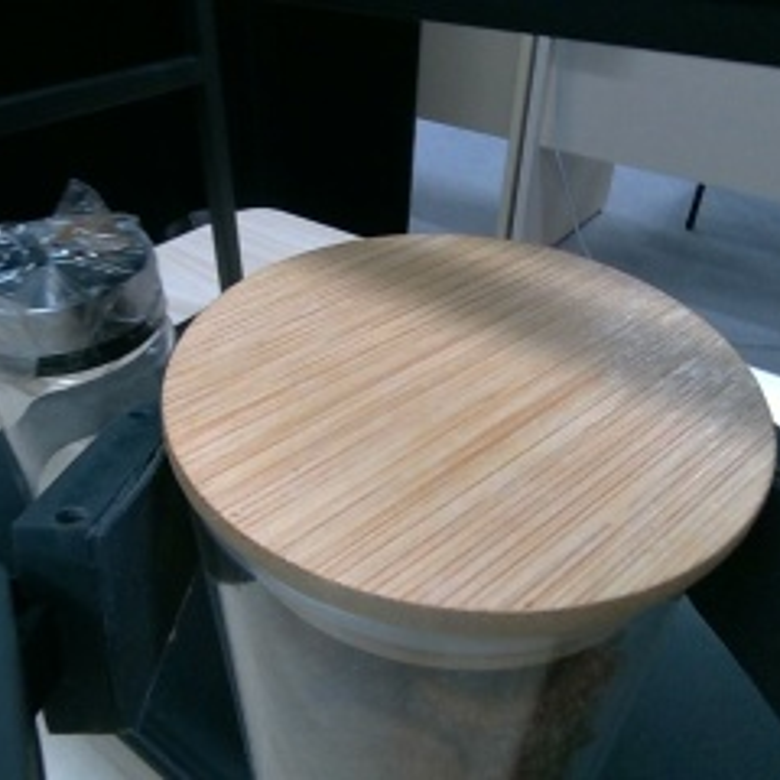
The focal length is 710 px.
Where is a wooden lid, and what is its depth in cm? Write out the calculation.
Location: (469, 430)
Endpoints: (167, 437), (771, 437)
Apparent size = 771 - 167 = 604 px
Actual size ≈ 6.1 cm
Depth = focal length × actual size / apparent size = 710 × 6.1 / 604 = 7.2 cm
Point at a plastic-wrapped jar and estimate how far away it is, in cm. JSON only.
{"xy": [53, 284], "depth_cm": 18.4}
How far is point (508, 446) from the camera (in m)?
0.07
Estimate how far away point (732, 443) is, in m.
0.07
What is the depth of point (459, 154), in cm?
247.9
